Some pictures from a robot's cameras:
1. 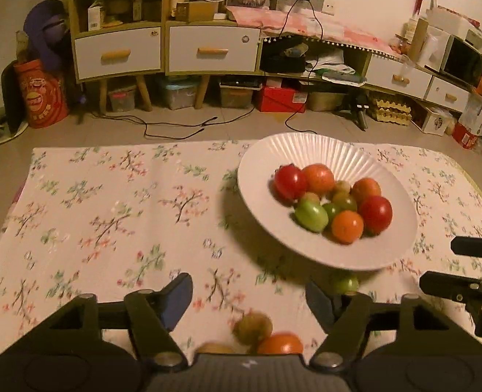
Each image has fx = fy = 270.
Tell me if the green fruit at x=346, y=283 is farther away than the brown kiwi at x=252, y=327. Yes
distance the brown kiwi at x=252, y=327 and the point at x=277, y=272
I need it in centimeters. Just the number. 6.8
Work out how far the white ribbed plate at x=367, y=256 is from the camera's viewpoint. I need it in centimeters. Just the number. 22.7
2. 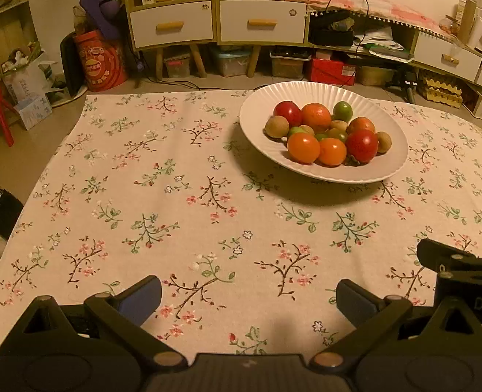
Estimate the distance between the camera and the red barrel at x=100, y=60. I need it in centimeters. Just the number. 111.1
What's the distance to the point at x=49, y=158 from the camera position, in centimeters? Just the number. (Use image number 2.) 90.8
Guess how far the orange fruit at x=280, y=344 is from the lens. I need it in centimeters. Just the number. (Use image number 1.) 17.3
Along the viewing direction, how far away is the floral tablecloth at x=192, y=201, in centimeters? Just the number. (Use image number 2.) 28.0
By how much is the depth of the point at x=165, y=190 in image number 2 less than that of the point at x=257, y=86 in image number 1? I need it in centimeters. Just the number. 84.6
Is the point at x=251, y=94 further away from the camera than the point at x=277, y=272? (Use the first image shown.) Yes
